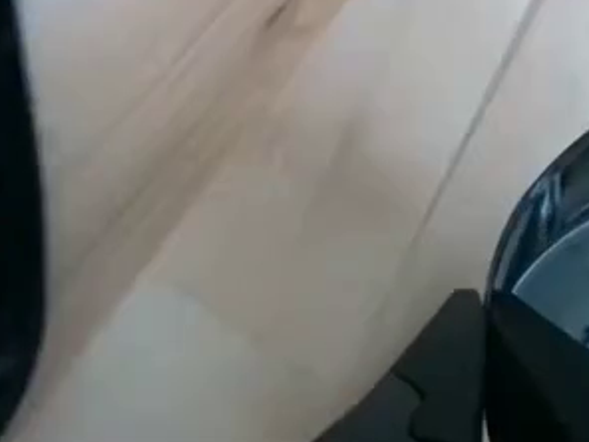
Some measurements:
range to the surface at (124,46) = 13 centimetres.
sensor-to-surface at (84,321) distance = 11 centimetres.
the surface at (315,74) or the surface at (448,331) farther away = The surface at (315,74).
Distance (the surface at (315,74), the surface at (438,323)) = 8 centimetres.
